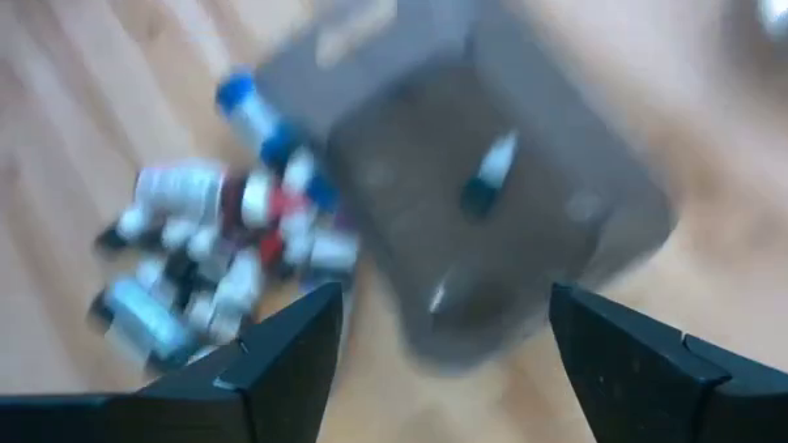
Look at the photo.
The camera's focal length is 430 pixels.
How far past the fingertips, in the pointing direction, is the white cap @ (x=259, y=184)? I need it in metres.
0.192 m in the pointing direction.

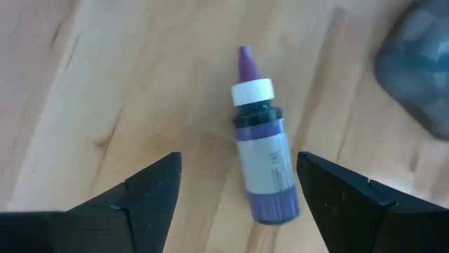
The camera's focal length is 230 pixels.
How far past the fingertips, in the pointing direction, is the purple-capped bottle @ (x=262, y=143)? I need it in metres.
0.041 m in the pointing direction.

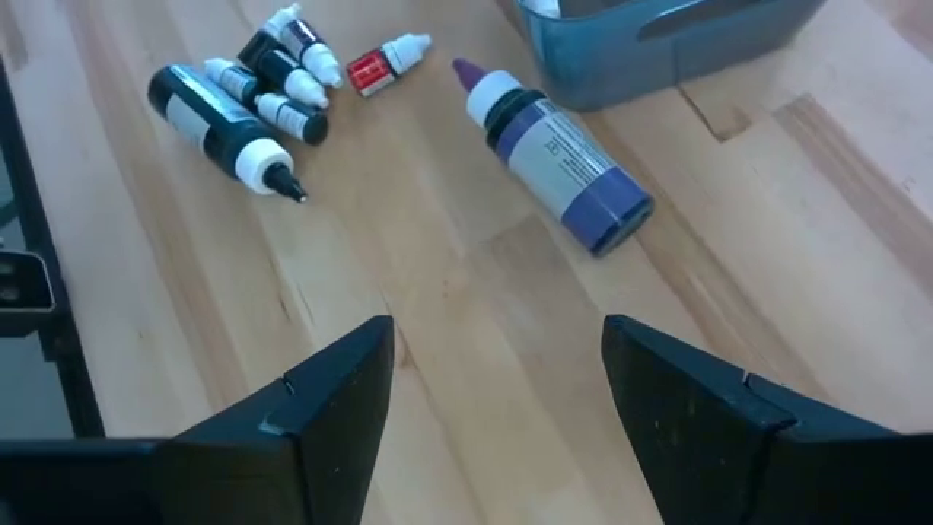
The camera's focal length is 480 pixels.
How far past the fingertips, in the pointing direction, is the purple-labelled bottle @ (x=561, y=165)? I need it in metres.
0.107 m in the pointing direction.

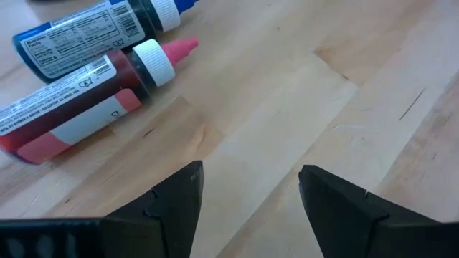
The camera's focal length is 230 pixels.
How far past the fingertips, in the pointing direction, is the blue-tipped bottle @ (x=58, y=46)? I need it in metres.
0.046 m in the pointing direction.

